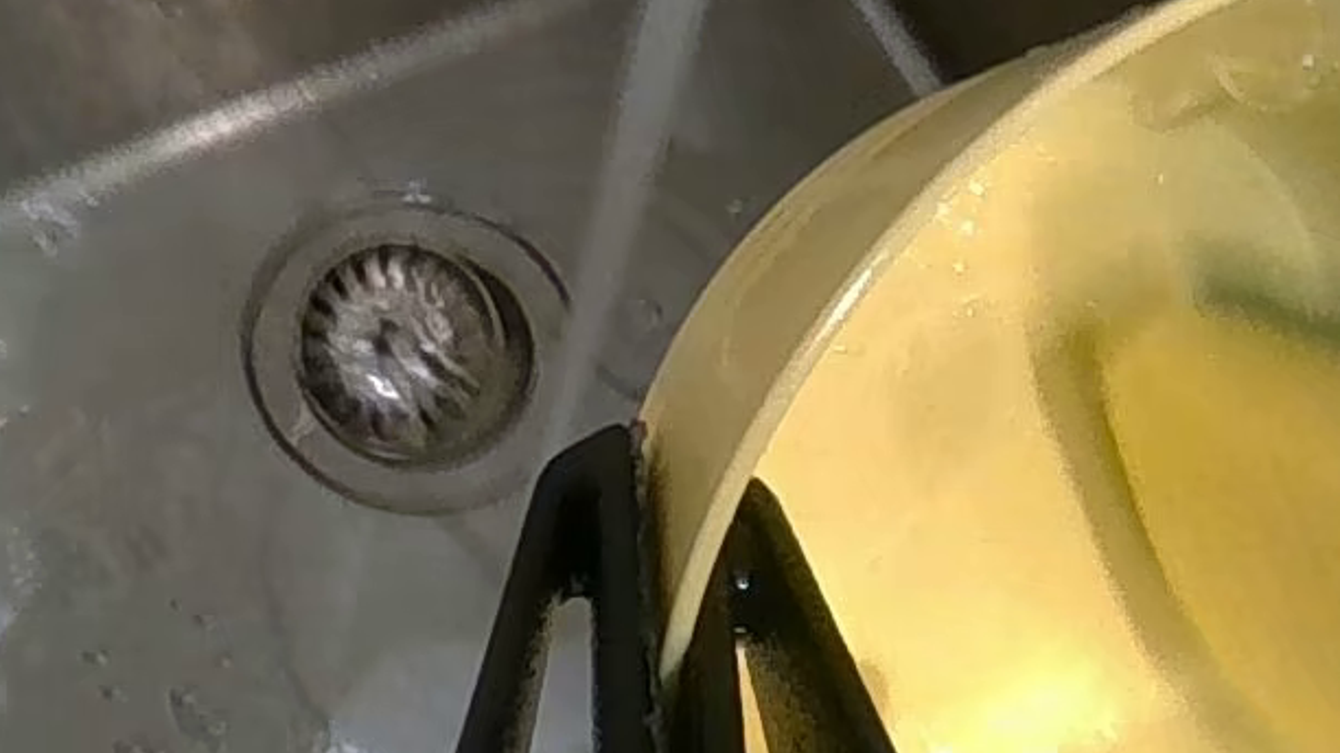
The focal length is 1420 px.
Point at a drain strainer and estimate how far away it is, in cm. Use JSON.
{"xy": [403, 311], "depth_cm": 49.2}
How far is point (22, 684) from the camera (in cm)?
43.6
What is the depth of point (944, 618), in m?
0.177
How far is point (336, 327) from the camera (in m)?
0.486
